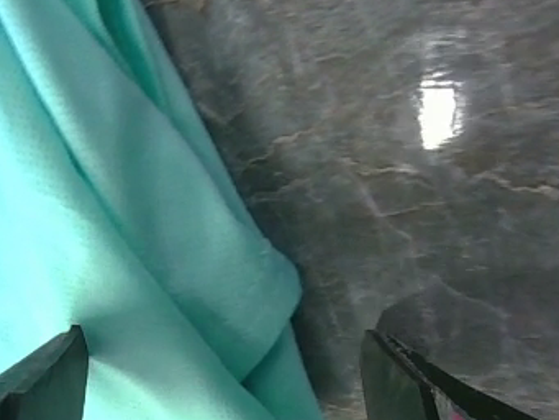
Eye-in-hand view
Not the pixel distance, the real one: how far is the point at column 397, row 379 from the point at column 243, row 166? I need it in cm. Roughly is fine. approx. 7 cm
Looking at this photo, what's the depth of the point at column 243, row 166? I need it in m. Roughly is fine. approx. 0.16 m
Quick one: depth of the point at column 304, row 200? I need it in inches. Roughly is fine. approx. 6 in
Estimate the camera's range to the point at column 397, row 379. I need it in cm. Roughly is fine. approx. 12 cm
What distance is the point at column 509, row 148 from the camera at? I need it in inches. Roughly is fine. approx. 5 in
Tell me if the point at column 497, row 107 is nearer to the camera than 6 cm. no
